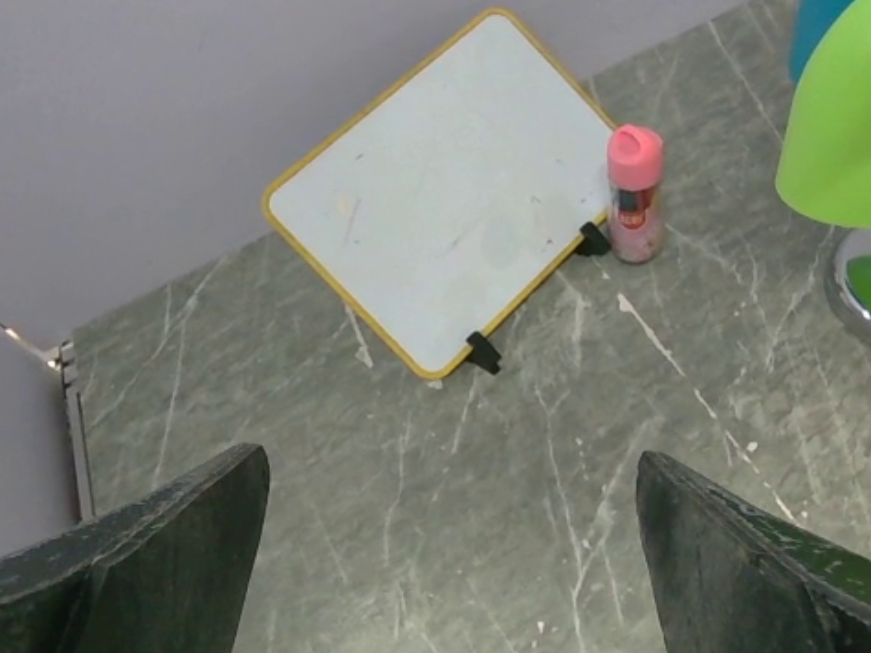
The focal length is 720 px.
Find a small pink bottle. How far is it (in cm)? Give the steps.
Pixel: (635, 230)
Edges: (613, 194), (659, 194)
Span in pixels = 659 - 613 = 46 px
Physical span ≈ 3.6 cm
Distance = focal length × physical span / span in pixels = 720 × 3.6 / 46 = 56.3 cm
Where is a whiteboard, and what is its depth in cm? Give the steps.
Pixel: (441, 208)
Edges: (374, 102), (544, 277)
Span in pixels = √((544 - 374)² + (277 - 102)²) = 244 px
Physical span ≈ 21.0 cm
Distance = focal length × physical span / span in pixels = 720 × 21.0 / 244 = 62.0 cm
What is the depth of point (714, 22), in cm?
78.9
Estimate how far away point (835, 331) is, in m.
0.568
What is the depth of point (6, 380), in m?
0.679
